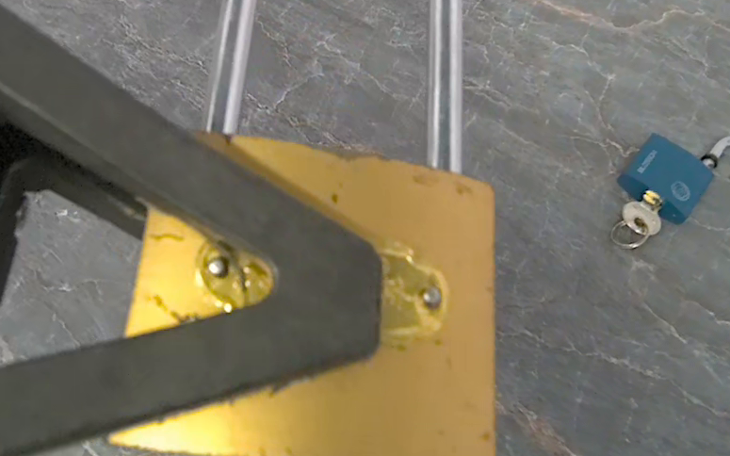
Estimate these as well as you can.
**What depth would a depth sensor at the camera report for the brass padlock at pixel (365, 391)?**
Roughly 9 cm.

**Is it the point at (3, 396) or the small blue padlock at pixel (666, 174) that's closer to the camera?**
The point at (3, 396).

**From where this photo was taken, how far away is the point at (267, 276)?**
Roughly 9 cm.

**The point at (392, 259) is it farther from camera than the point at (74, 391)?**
Yes.

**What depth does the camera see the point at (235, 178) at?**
Roughly 9 cm.

